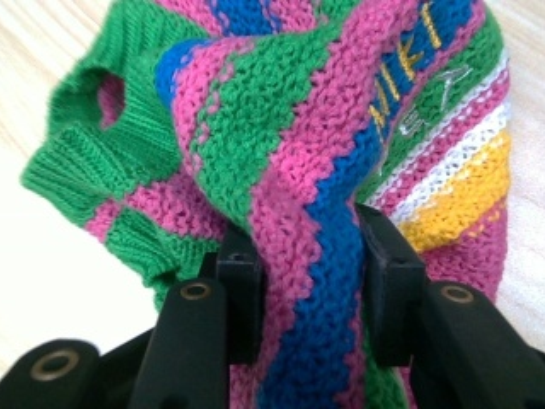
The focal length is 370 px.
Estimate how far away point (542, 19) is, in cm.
11.9
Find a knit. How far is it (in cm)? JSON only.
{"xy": [290, 111], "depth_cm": 7.8}
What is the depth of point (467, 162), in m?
0.091
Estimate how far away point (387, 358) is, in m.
0.070
